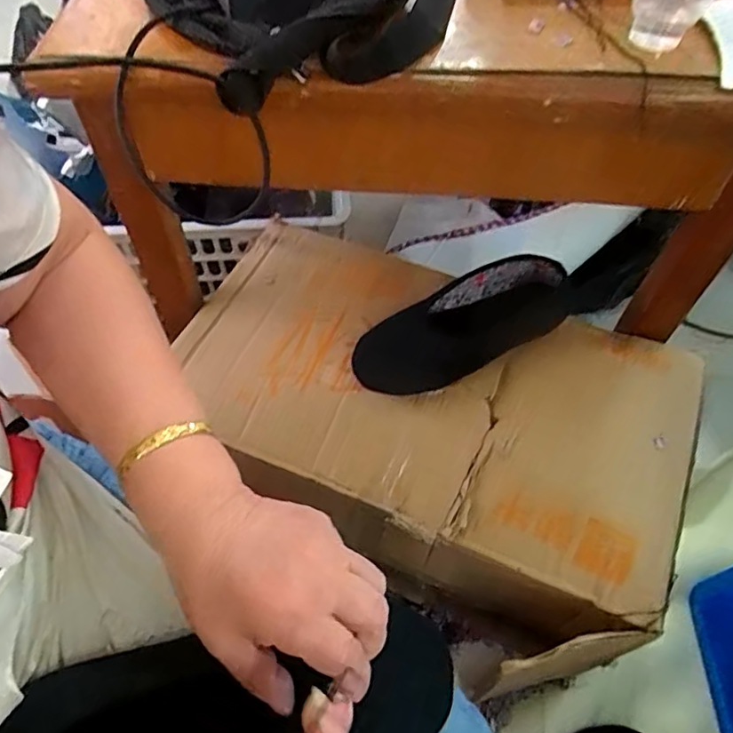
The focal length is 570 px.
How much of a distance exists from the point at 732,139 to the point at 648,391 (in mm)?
245

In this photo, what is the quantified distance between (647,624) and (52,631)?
0.470 m

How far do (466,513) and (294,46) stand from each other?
0.419m

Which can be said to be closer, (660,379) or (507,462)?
(507,462)

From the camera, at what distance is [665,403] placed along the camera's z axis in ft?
1.958

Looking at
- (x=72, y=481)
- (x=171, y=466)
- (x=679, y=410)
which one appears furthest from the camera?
(x=679, y=410)

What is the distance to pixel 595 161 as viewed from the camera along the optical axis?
480mm

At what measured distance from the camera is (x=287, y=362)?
24.68 inches

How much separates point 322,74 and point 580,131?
0.650 feet

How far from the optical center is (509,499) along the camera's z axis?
54.6 cm

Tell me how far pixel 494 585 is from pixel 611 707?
280 millimetres

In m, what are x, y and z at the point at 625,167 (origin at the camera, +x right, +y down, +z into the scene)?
(0.208, -0.159, 0.484)

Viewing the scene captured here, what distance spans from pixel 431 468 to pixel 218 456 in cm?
29.0

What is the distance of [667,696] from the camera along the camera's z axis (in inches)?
27.84

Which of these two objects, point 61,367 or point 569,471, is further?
point 569,471

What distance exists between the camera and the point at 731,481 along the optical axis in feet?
2.778

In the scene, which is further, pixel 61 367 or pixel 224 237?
pixel 224 237

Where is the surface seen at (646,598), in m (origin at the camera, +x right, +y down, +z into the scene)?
(0.244, 0.203, 0.501)

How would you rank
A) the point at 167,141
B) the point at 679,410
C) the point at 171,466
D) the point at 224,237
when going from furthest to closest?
the point at 224,237 → the point at 679,410 → the point at 167,141 → the point at 171,466

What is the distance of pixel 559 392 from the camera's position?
59.0 cm

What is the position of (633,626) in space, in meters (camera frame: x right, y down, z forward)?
(0.234, 0.230, 0.504)

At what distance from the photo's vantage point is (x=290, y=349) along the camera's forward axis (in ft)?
2.083

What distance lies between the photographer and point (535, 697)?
69.0 centimetres
